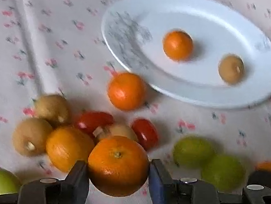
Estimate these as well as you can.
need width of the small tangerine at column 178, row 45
~31 mm
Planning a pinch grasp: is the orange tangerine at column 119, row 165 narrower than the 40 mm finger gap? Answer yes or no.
yes
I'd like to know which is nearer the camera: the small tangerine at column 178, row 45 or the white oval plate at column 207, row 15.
the small tangerine
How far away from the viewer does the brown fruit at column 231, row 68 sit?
~278 mm
